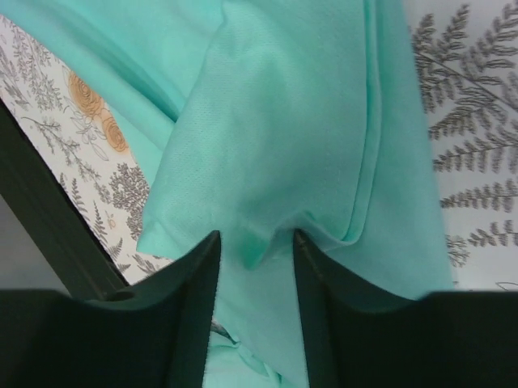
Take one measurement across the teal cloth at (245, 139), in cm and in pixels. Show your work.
Physical size ≈ 14.7 cm
Opposite edges: (150, 195), (408, 45)
Size in the image = √((408 - 150)² + (195 - 45)²) = 298 px
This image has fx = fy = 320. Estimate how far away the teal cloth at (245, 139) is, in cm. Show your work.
Distance from the camera = focal length × physical size / size in the image = 320 × 14.7 / 298 = 15.8 cm
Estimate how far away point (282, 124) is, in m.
0.153
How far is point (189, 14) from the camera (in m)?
0.159
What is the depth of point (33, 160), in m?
0.323
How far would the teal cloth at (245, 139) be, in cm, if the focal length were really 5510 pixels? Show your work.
Distance from the camera = focal length × physical size / size in the image = 5510 × 14.7 / 298 = 271.8 cm
